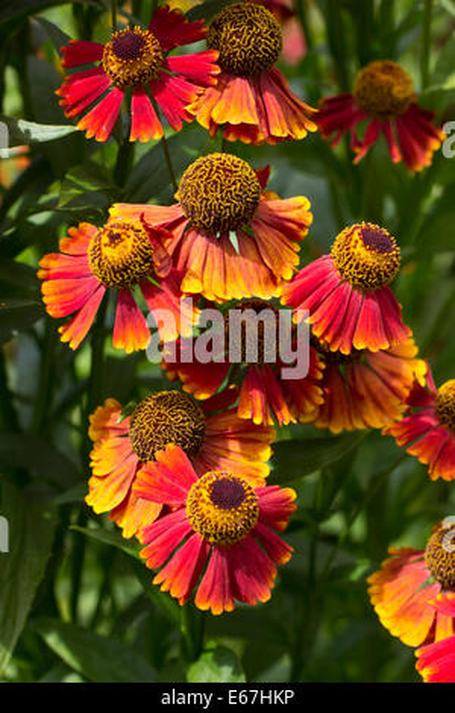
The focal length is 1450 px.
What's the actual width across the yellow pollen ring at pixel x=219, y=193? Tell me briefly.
Best guess: 0.8 inches.

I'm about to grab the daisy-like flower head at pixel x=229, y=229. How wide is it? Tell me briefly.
My estimate is 1.8 inches.

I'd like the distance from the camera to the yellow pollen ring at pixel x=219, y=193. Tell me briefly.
The yellow pollen ring at pixel x=219, y=193 sits about 13.6 inches away.

